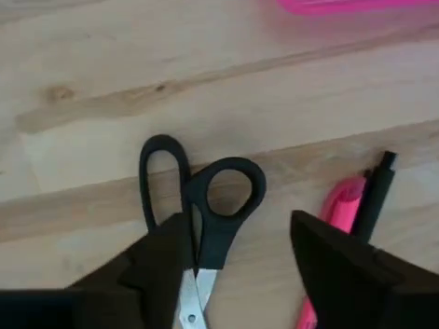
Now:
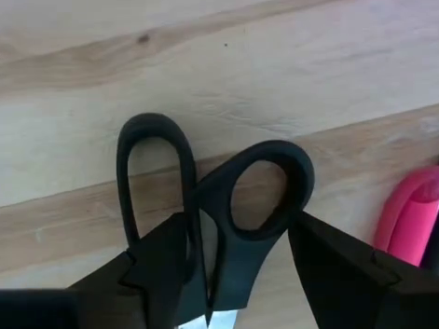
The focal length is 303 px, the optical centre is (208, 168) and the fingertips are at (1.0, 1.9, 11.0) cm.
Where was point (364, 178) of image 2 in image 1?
[308, 183]
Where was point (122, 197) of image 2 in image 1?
[142, 189]
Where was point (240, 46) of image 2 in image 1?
[223, 93]
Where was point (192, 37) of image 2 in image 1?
[191, 87]
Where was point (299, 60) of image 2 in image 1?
[263, 102]
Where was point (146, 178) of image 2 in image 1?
[160, 175]
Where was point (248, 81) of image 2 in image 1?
[228, 115]
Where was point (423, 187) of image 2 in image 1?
[345, 192]
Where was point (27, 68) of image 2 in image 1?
[91, 104]
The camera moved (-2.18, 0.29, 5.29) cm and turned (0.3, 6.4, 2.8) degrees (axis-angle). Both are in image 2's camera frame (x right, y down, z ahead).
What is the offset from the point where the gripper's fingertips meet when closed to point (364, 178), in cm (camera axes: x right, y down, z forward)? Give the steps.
In image 1: (308, 183)
Lens distortion: small
Corrected for the turn = (308, 183) rotated by (-0.3, -6.4, -2.8) degrees = (272, 180)
Shift in x = 272 − 364 = -92 px
Pixels from centre = 272 − 208 = 64 px
Depth = (focal length × move right − pixels from centre × move ahead) ÷ shift = (303 × (-2.18) − 64 × 5.29) ÷ (-92) = (-660.54 − 338.56) ÷ (-92) = -999.1 ÷ (-92) = 10.9 cm
Right of the camera = (x − centre x) × depth ÷ focal length = (364 − 208) × 10.9 ÷ 303 = 5.6 cm
Down from the camera = (y − centre y) × depth ÷ focal length = (178 − 168) × 10.9 ÷ 303 = 0.4 cm
Offset = (right, down, depth) − fingertips = (5.6, 0.4, 10.9) − (1.0, 1.9, 11.0) = (4.6, -1.5, -0.1) cm
Between the fingers? maybe
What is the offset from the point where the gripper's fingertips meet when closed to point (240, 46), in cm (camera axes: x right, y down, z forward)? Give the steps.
In image 1: (223, 93)
Lens distortion: small
Corrected for the turn = (223, 93) rotated by (-0.3, -6.4, -2.8) degrees = (185, 95)
Shift in x = 185 − 240 = -55 px
Pixels from centre = 185 − 208 = -23 px
Depth = (focal length × move right − pixels from centre × move ahead) ÷ shift = (303 × (-2.18) − (-23) × 5.29) ÷ (-55) = (-660.54 − (-121.67)) ÷ (-55) = -538.87 ÷ (-55) = 9.8 cm
Right of the camera = (x − centre x) × depth ÷ focal length = (240 − 208) × 9.8 ÷ 303 = 1.0 cm
Down from the camera = (y − centre y) × depth ÷ focal length = (46 − 168) × 9.8 ÷ 303 = -3.9 cm
Offset = (right, down, depth) − fingertips = (1.0, -3.9, 9.8) − (1.0, 1.9, 11.0) = (0.0, -5.8, -1.2) cm
Between the fingers? no
